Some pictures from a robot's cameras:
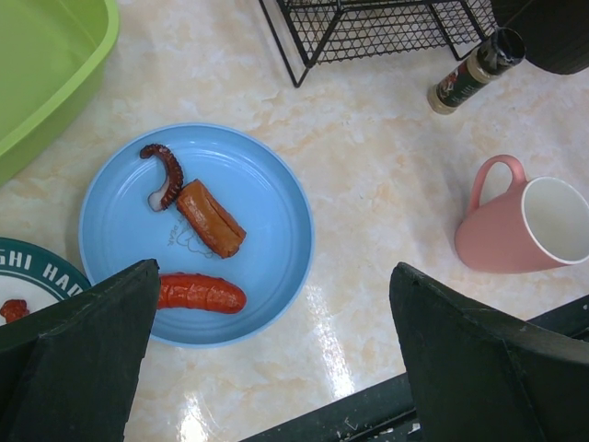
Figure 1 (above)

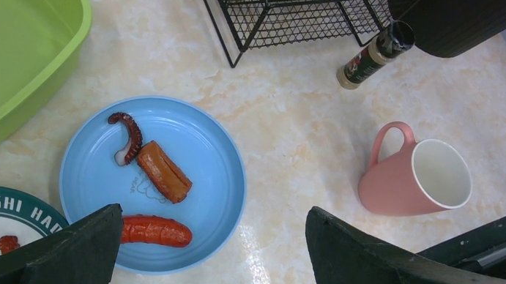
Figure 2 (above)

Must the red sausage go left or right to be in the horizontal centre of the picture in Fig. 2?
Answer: right
